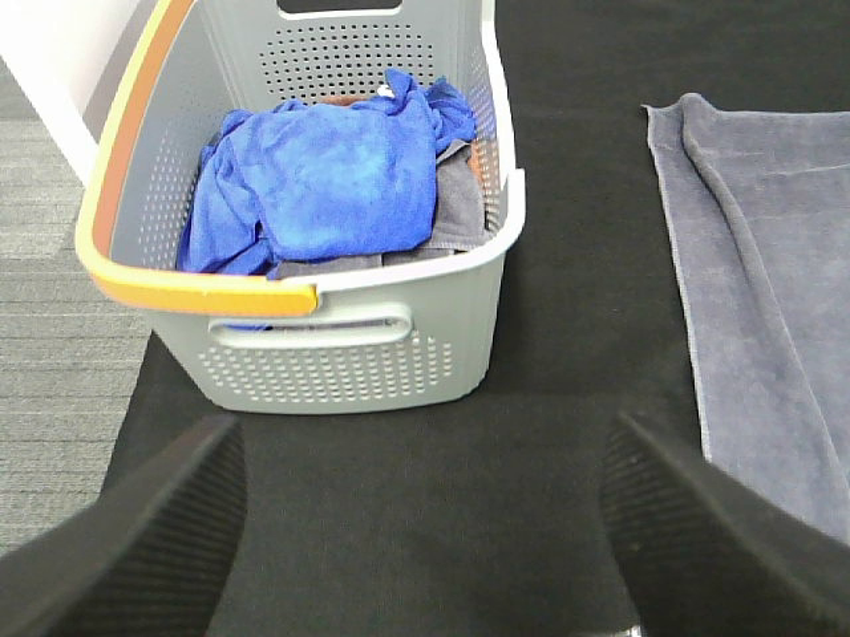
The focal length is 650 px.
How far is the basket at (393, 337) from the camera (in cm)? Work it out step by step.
Actual size ≈ 26.3 cm
Edges: (83, 207), (523, 207)
Size in the image = 523 - 83 = 440 px
Distance from the camera = focal length × actual size / size in the image = 650 × 26.3 / 440 = 38.9 cm
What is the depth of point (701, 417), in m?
0.499
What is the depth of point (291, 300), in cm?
35.5
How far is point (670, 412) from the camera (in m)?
0.504
